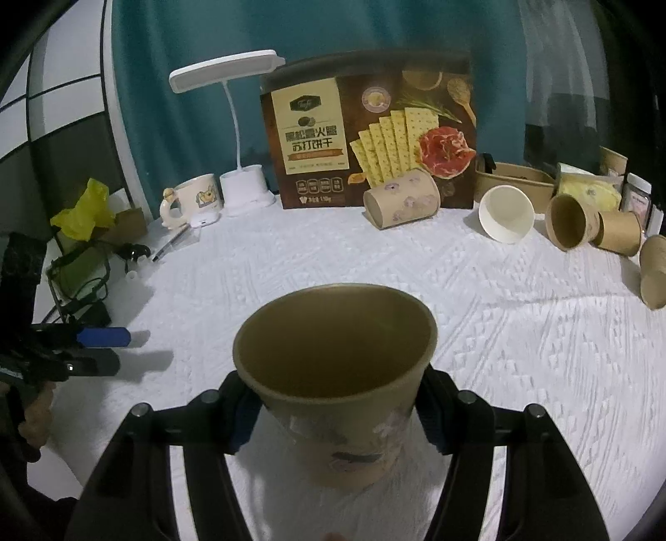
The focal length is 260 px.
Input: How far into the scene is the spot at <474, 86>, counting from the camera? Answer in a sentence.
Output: The spot at <474, 86> sits 30.8 cm from the camera.
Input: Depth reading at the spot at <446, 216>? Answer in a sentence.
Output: The estimated depth of the spot at <446, 216> from the camera is 35.1 cm.
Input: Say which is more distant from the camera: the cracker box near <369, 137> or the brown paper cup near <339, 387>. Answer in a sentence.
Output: Given the cracker box near <369, 137> and the brown paper cup near <339, 387>, the farther one from the lens is the cracker box.
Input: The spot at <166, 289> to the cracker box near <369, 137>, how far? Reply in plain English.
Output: Straight-line distance, the spot at <166, 289> to the cracker box near <369, 137>: 35.9 cm.
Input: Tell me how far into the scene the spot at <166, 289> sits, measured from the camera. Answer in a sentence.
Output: Judging by eye, the spot at <166, 289> is 28.8 cm from the camera.
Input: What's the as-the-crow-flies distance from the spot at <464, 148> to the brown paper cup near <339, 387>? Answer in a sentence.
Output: The direct distance between the spot at <464, 148> and the brown paper cup near <339, 387> works out to 36.3 cm.
